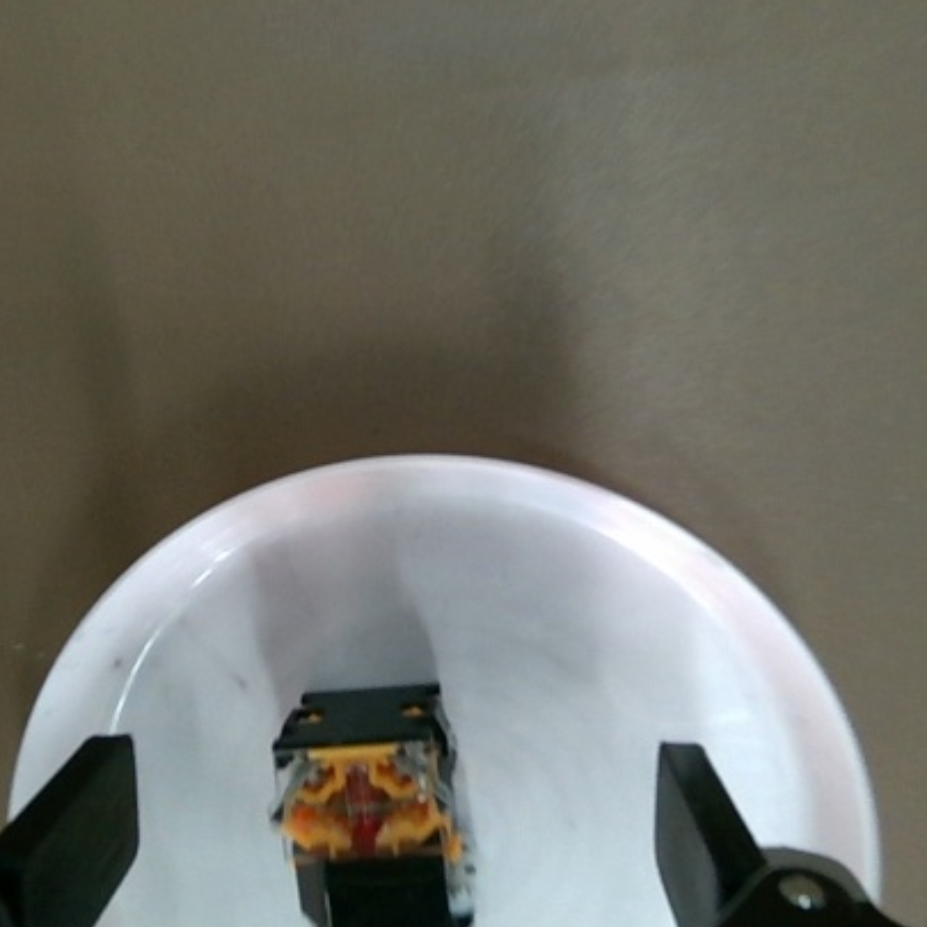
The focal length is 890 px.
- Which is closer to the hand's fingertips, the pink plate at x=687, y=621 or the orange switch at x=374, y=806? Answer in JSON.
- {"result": "orange switch"}
